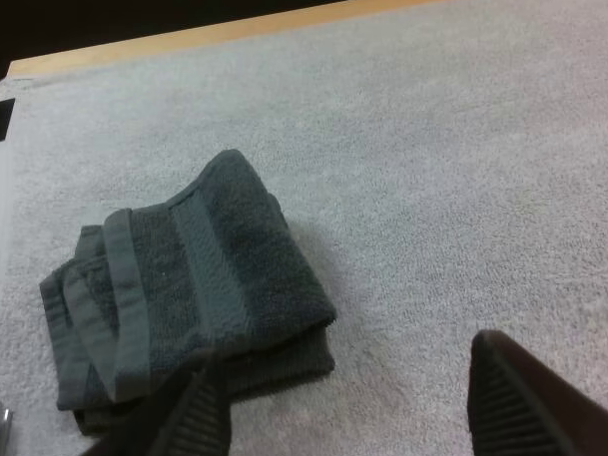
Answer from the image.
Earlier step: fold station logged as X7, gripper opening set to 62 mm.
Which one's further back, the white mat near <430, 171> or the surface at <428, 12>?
That would be the surface at <428, 12>.
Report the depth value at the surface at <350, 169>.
I'd estimate 18.5 inches.
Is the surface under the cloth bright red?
No, the surface under the cloth is a pale greyish white.
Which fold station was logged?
The fold station was logged as X7.
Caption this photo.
A dark grey-green cloth lies loosely folded on a pale textured surface, seen from a gripper's camera.
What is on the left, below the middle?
It is a folded dark cloth, which looks like a towel.
